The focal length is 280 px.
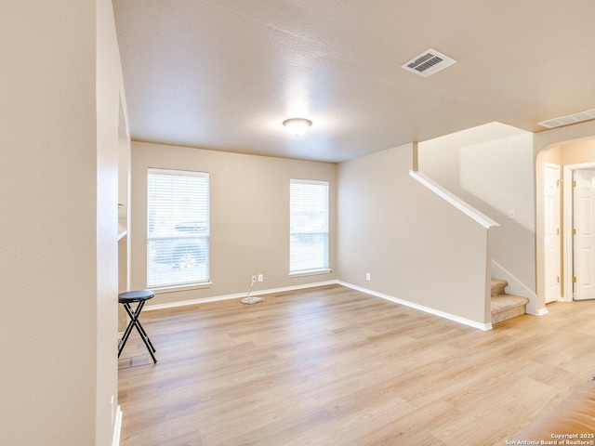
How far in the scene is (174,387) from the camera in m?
2.32

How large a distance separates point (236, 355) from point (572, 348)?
11.4 feet

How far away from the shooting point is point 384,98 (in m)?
2.82

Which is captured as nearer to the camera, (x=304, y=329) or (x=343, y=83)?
(x=343, y=83)

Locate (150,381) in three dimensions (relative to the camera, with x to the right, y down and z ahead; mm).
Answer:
(-1252, 1346, 2414)

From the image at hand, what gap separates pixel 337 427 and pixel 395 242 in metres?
3.31

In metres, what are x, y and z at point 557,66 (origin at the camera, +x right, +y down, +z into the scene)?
(2.03, -1.22, 2.21)

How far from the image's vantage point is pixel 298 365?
2.66 metres

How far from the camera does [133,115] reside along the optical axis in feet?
10.6

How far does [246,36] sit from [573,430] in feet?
8.02

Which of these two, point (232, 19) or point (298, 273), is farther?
point (298, 273)

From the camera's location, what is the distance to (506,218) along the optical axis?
429 centimetres

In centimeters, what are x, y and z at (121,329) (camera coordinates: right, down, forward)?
(-217, 131, 350)

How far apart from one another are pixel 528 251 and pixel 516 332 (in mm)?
1267

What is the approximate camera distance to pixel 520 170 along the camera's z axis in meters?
4.09

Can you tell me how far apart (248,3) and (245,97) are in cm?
119

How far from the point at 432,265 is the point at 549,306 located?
6.95 feet

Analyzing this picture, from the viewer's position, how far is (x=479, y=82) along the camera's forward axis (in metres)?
2.47

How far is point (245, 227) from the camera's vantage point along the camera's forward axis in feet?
16.7

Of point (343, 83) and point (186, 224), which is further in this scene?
point (186, 224)

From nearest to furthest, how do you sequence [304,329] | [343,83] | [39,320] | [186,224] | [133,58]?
[39,320], [133,58], [343,83], [304,329], [186,224]

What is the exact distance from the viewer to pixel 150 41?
1.92m

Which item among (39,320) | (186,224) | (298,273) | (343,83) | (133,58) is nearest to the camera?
(39,320)
